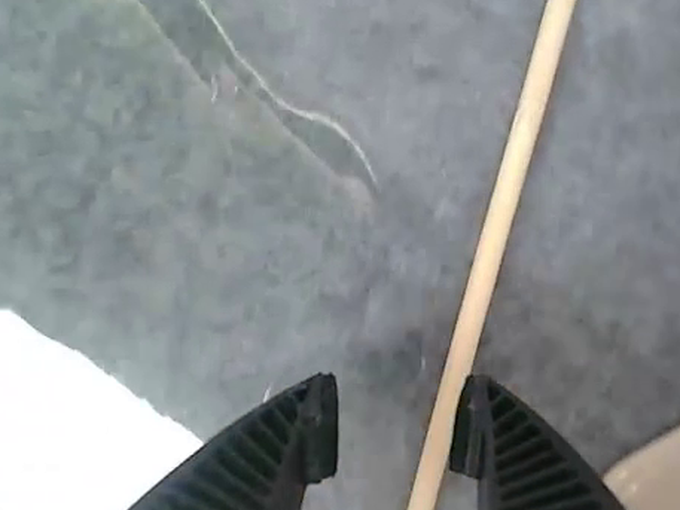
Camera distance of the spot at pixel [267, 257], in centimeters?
Maybe 15.2 cm.

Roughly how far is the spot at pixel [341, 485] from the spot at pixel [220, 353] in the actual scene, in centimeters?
About 4.1 cm apart.

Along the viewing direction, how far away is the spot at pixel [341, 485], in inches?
That's 6.0 in.

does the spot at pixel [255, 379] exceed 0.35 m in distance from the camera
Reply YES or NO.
NO.

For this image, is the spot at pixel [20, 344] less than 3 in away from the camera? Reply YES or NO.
NO.

